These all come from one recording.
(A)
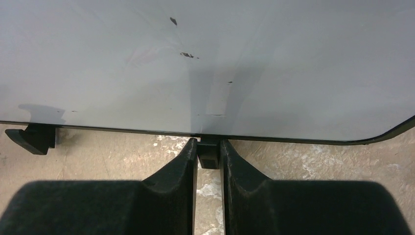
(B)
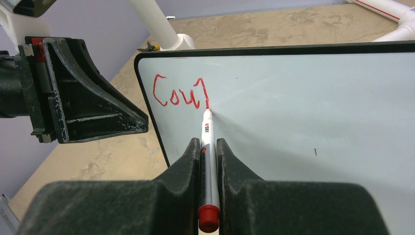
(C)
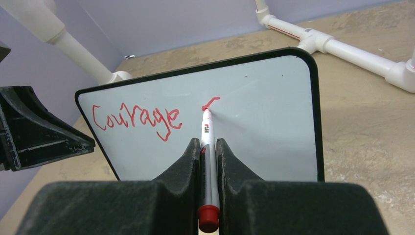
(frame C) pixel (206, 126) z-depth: 0.169 m
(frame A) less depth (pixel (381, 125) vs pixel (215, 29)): Pixel (215, 29)
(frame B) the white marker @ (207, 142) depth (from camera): 0.138 m
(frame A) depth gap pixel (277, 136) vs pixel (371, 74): 0.055 m
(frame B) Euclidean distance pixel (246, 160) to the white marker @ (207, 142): 0.091 m
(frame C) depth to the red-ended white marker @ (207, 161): 0.117 m
